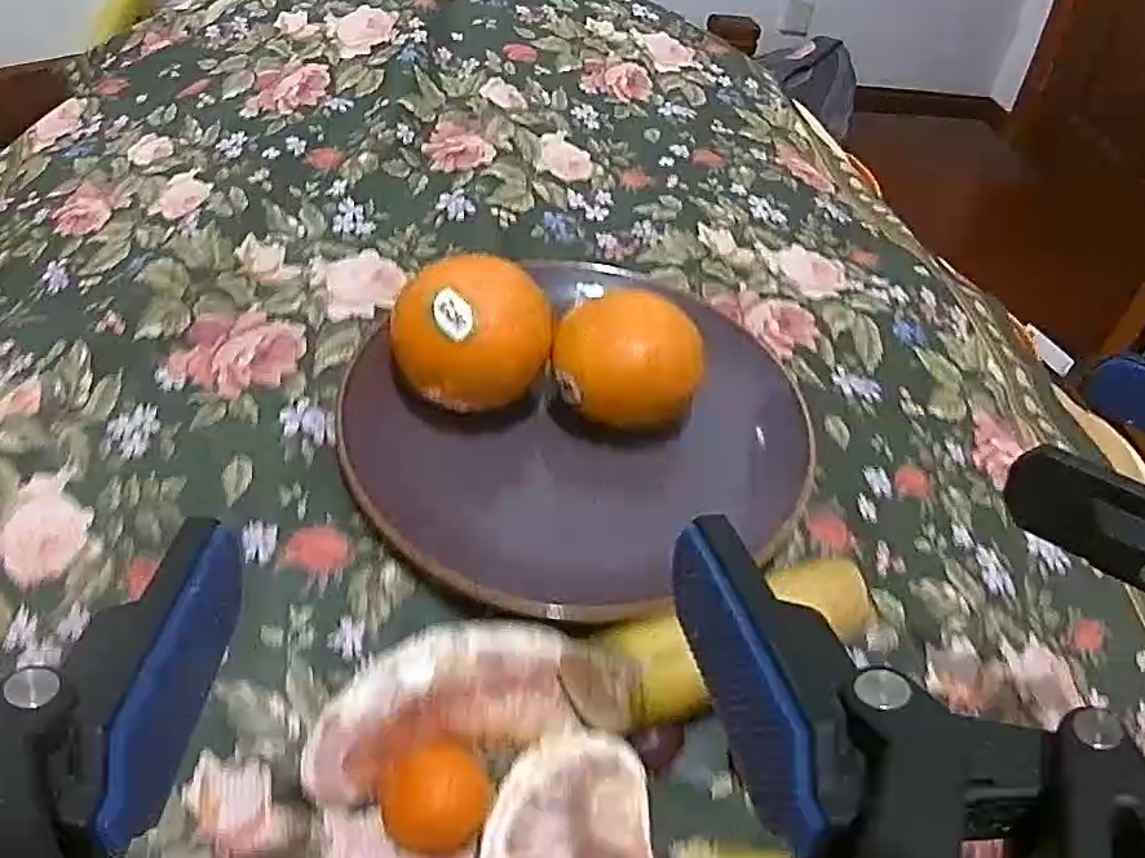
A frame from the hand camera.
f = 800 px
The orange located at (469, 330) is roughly 2.5 inches across.
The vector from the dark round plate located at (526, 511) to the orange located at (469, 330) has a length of 2.9 inches.
